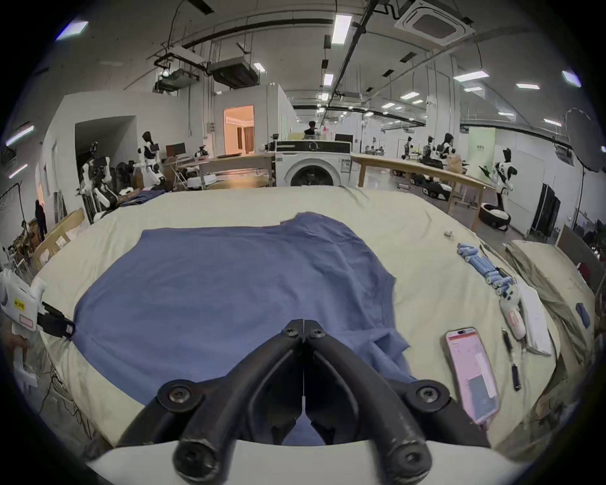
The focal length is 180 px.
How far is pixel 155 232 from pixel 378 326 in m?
0.620

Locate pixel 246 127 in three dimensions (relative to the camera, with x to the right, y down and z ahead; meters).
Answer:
(-2.091, -4.295, 5.583)

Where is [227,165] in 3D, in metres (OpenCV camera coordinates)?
(-0.674, -0.684, 1.413)

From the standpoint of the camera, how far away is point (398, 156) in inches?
230.83

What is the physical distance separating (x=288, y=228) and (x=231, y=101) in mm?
6775

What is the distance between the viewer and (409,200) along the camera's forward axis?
0.813m

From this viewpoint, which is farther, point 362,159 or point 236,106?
point 236,106

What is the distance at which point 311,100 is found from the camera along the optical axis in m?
6.521

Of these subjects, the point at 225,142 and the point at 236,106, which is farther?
the point at 225,142

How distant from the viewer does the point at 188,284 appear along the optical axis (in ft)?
0.924

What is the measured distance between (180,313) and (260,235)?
25.3cm

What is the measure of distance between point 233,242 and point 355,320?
312 millimetres

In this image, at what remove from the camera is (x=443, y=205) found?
9.312 feet

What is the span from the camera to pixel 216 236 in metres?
0.422

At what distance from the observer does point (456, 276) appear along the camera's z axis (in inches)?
12.12

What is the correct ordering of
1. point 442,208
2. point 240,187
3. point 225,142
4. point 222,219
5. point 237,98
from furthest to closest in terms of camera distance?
1. point 225,142
2. point 237,98
3. point 442,208
4. point 240,187
5. point 222,219

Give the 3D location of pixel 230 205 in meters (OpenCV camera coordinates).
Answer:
(-0.297, -0.153, 0.690)

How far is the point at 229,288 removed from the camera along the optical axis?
0.282 meters

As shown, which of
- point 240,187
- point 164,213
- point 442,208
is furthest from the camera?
point 442,208

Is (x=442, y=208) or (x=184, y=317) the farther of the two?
(x=442, y=208)

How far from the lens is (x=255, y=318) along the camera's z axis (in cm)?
23.6

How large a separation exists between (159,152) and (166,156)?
0.239 m

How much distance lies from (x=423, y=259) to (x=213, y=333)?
0.451 metres
